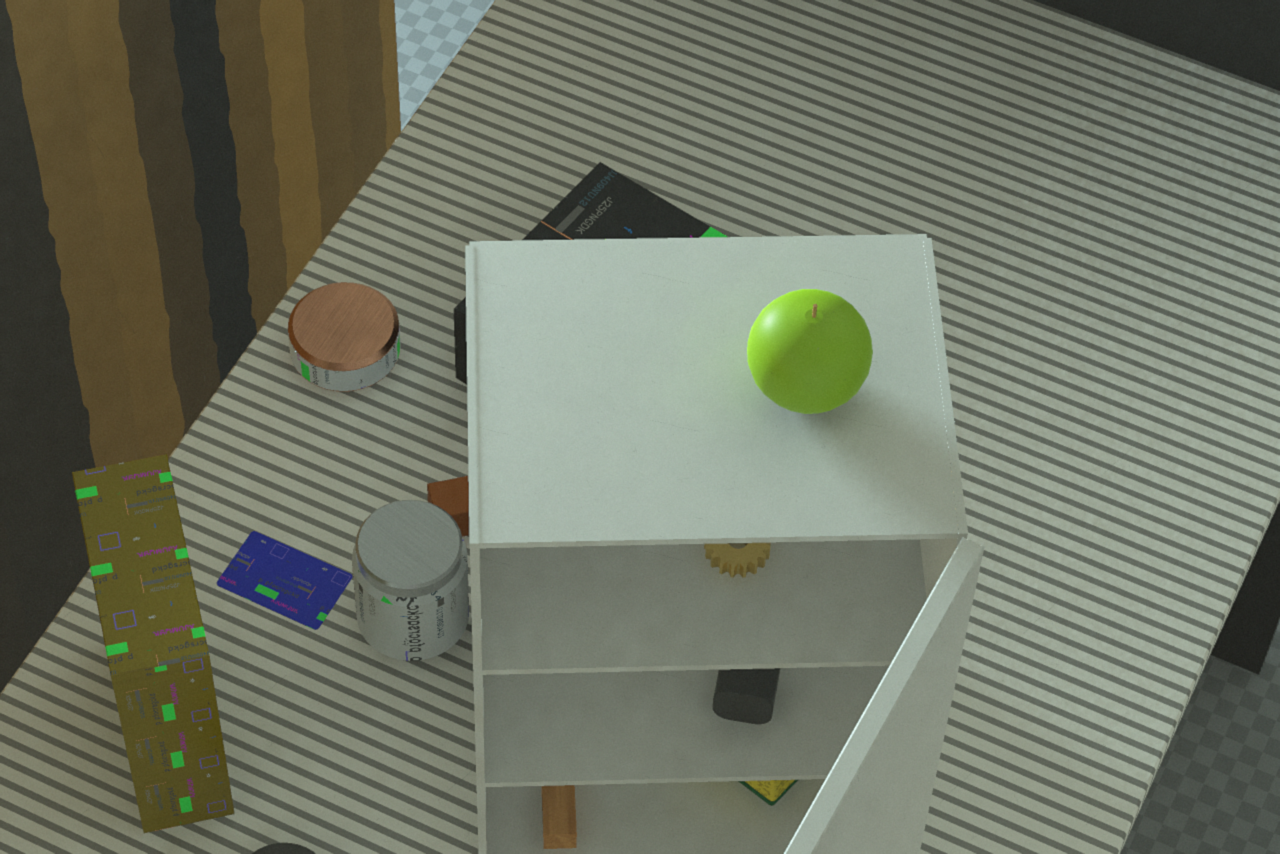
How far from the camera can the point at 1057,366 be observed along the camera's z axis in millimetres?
2448

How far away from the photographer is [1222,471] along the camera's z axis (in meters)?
2.40

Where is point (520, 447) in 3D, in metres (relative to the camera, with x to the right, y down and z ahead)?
(-0.071, 0.012, 1.864)

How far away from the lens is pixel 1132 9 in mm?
2628

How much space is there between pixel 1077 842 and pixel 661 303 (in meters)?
0.54

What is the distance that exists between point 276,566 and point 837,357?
63.3cm

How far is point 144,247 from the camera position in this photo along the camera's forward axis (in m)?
2.78

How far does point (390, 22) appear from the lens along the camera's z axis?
3118 mm

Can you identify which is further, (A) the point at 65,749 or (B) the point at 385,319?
(B) the point at 385,319

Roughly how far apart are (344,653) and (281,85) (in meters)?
0.81

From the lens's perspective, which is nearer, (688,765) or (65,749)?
(688,765)

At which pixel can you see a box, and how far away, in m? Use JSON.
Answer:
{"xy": [154, 642], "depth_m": 2.033}

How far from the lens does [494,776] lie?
205.7 centimetres

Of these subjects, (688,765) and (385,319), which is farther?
(385,319)

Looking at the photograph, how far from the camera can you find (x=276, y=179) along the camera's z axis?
3.00 m

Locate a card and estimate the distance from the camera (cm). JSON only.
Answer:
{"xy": [284, 580], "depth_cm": 231.3}

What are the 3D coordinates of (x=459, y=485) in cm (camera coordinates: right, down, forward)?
(-13.3, 4.3, 232.9)

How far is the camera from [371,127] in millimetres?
3181

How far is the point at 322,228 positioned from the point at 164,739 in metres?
1.14
